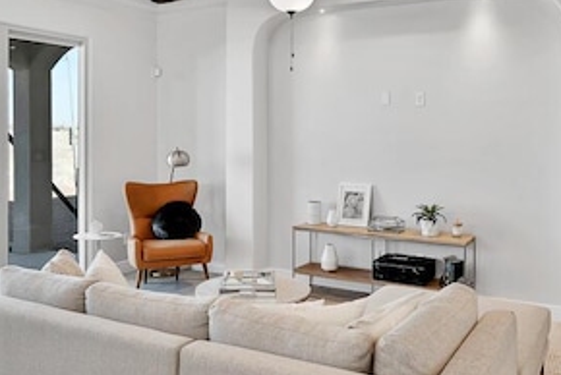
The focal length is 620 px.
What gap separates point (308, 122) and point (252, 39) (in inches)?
35.6

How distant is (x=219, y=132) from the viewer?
607 centimetres

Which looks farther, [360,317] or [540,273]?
[540,273]

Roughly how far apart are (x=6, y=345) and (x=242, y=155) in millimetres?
3142

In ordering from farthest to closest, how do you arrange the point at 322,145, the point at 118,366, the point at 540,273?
the point at 322,145
the point at 540,273
the point at 118,366

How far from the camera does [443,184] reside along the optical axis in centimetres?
492

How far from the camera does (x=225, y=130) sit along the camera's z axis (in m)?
6.00

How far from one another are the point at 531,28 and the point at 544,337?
240cm

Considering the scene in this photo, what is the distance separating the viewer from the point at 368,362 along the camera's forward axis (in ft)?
6.81

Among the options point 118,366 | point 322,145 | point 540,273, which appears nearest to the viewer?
point 118,366

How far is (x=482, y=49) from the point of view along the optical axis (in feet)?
15.2

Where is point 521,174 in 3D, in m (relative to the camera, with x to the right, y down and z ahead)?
(1.82, -0.11, 4.58)

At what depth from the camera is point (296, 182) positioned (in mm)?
5665

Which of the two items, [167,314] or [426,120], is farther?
[426,120]

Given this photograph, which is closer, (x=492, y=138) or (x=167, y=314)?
(x=167, y=314)

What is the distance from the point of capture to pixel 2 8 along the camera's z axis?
4.85 meters

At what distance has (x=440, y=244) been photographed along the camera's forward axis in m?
4.70

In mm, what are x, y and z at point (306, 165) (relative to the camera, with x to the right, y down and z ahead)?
(244, -219, 5578)

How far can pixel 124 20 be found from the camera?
5939mm

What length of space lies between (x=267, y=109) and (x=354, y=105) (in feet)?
2.93

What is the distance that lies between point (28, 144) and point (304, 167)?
2.38 meters

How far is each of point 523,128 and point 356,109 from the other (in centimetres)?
138

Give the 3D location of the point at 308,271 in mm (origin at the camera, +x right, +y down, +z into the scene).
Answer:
(240, 668, 5183)
